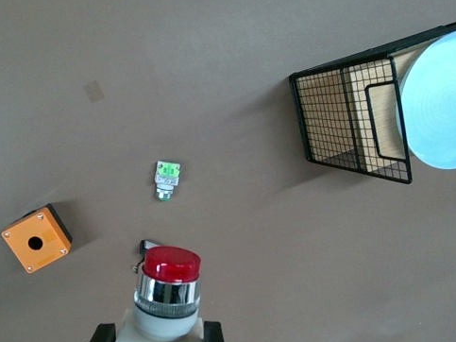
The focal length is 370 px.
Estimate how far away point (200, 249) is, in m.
0.675
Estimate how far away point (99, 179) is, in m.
0.614
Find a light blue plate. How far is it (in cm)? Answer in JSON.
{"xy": [442, 82], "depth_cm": 50.1}
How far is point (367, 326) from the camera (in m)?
0.784
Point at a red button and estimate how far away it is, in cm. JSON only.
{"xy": [170, 265], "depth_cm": 14.6}
